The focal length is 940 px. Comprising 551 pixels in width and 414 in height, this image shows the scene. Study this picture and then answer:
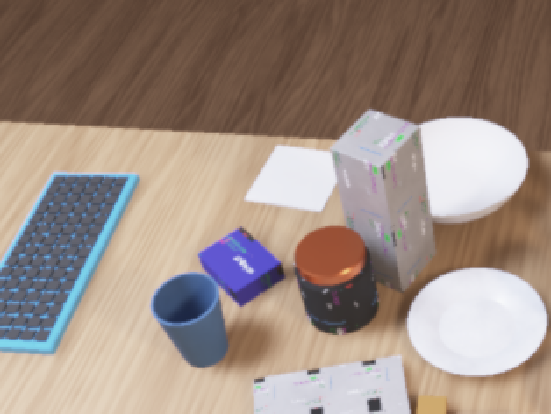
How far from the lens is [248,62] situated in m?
2.601

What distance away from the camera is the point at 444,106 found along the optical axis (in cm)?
229.2

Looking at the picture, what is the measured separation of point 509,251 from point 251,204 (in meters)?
0.343

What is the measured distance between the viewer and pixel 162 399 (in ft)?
3.366

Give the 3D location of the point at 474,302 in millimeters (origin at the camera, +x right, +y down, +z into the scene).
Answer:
(221, 106, 1026)

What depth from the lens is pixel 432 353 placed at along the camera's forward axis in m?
0.977

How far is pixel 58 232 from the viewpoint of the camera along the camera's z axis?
1237 mm

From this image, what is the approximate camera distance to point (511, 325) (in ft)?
3.259

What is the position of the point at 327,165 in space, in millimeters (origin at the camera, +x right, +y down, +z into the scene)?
(69, -55, 1247)

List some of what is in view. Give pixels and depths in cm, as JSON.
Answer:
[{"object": "jar", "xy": [336, 279], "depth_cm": 97.5}]

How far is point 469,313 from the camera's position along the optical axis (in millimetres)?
1017

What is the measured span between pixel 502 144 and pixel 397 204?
0.822ft

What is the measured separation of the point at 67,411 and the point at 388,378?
35.6 cm

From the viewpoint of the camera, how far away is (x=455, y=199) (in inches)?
45.29
